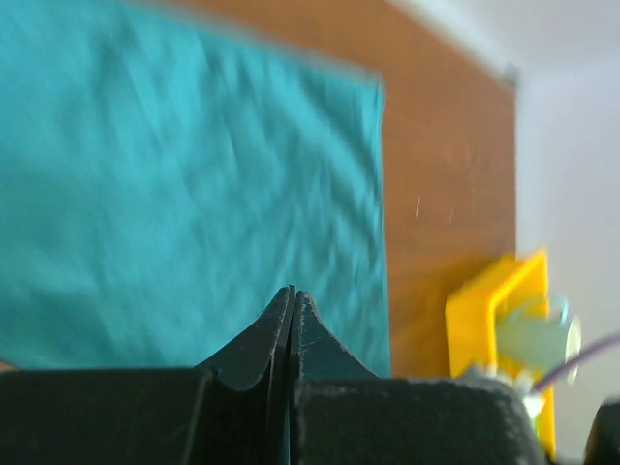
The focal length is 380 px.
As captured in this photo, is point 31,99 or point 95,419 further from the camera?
point 31,99

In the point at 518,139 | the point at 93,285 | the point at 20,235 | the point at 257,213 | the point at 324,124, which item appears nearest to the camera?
the point at 20,235

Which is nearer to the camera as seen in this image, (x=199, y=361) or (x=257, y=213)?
(x=199, y=361)

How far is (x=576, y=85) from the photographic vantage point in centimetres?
66.2

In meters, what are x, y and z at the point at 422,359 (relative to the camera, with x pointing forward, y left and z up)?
(0.437, -0.124, -0.144)

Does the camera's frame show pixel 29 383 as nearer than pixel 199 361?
Yes

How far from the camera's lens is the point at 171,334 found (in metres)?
0.23

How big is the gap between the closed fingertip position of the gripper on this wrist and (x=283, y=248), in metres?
0.14

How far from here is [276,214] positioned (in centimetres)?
28.3

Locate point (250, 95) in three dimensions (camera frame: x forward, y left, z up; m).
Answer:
(0.265, 0.046, 0.099)

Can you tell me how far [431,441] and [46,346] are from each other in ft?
0.69

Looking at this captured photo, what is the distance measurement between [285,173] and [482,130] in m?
0.41

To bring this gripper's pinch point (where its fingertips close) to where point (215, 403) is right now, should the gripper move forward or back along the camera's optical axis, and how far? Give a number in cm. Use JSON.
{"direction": "back", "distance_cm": 10.8}

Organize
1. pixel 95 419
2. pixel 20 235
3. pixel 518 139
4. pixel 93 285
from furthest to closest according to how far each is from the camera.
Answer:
pixel 518 139 > pixel 93 285 > pixel 20 235 > pixel 95 419

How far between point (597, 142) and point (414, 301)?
1.619 ft

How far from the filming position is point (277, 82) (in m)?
0.28

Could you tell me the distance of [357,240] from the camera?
35.0cm

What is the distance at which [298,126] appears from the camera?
297 mm

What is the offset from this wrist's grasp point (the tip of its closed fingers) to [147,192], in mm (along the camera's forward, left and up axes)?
(67, 88, 49)

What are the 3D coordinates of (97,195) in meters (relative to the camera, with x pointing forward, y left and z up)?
(0.196, 0.115, 0.021)

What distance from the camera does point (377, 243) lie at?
1.218ft

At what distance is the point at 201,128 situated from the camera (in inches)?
9.38

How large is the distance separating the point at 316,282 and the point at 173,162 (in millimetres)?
147

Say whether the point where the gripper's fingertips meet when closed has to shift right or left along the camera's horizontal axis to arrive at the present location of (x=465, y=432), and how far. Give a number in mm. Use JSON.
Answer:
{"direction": "right", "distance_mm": 20}

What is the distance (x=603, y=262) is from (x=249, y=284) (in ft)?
2.15

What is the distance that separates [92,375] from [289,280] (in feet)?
0.85

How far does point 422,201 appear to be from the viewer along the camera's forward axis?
438 mm
